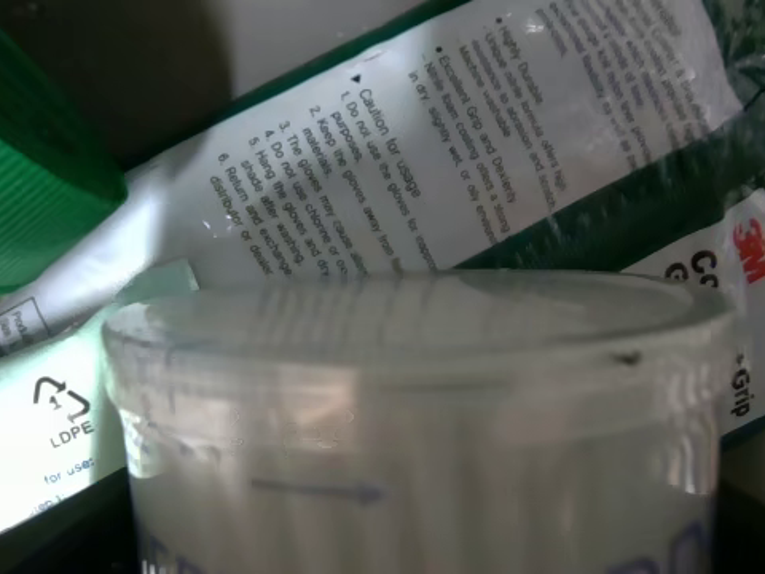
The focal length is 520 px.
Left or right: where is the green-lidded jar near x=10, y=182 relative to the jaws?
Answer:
Left.
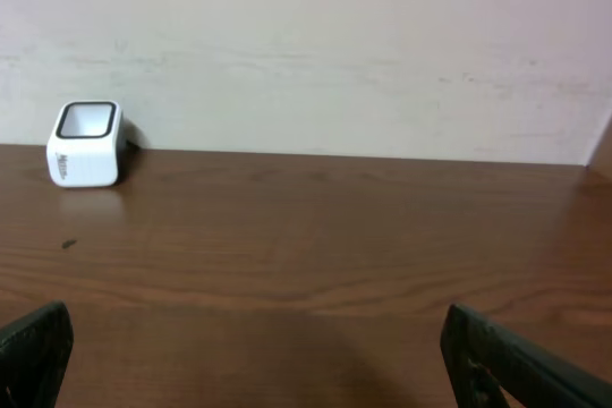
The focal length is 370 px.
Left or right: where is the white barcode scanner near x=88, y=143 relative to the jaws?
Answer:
Left.
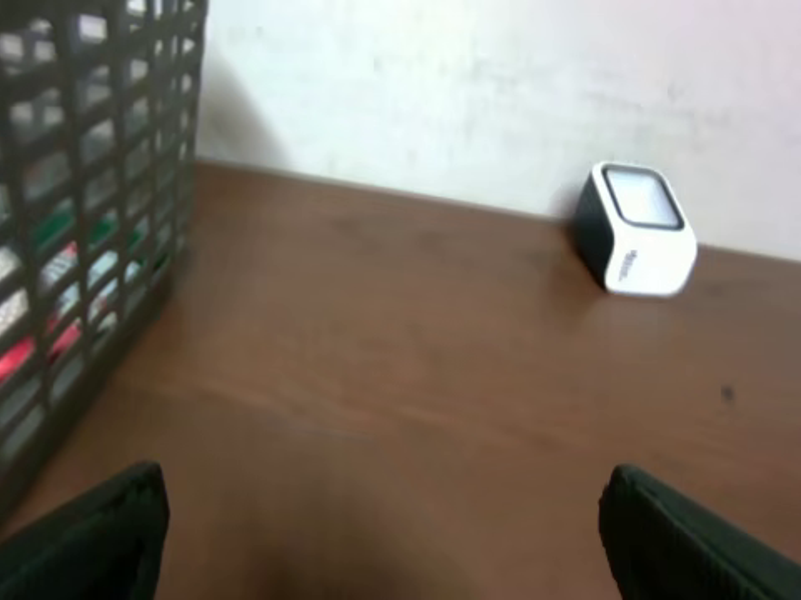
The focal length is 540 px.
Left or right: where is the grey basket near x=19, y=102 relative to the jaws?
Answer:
Left.
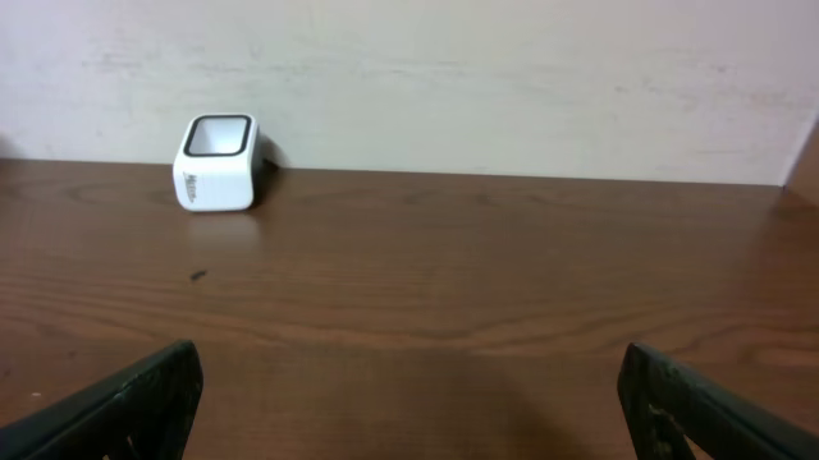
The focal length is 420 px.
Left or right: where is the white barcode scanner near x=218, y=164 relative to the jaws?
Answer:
Left.
